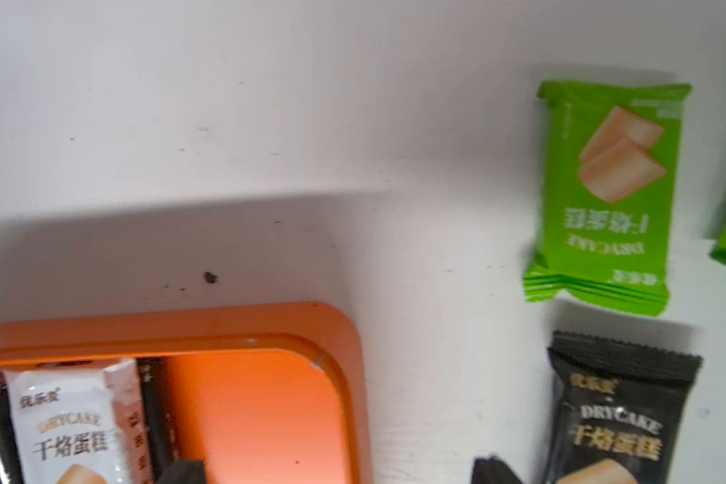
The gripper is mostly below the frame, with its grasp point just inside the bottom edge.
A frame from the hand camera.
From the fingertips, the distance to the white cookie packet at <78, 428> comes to one hundred twenty-four millimetres.
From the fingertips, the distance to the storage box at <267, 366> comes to one hundred three millimetres.
